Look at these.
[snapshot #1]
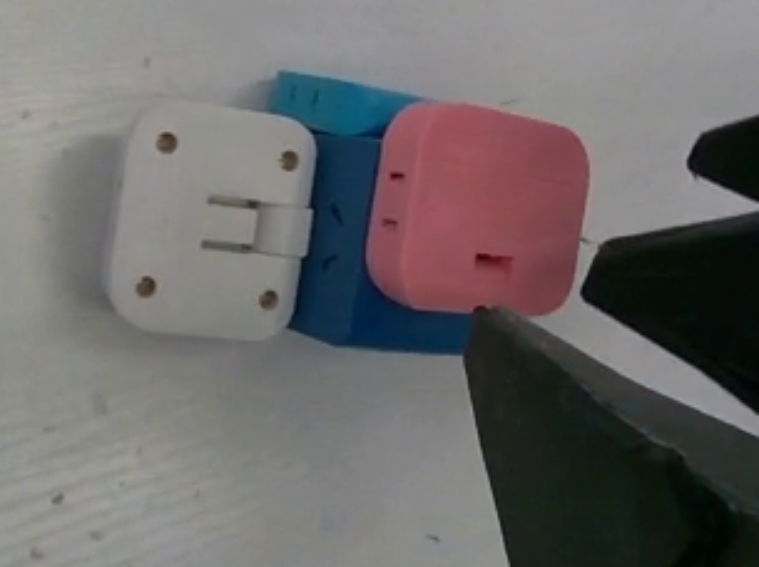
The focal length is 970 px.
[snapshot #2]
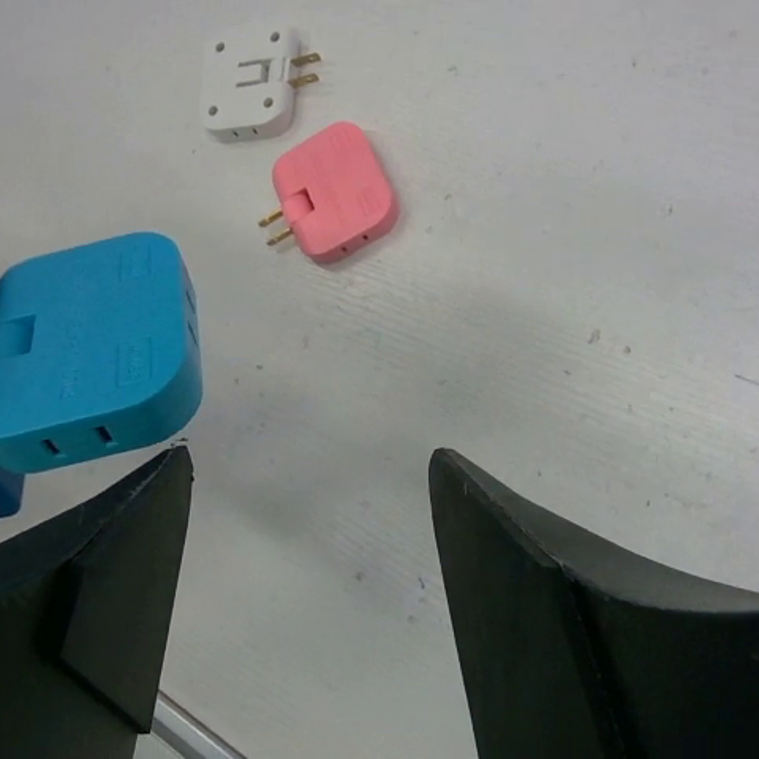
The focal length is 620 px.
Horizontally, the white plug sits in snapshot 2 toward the left.
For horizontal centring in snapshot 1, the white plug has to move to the right.
